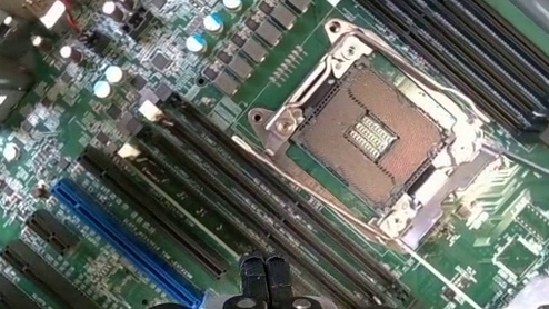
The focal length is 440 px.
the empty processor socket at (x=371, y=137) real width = 5.7 centimetres
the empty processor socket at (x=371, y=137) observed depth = 20.7 centimetres
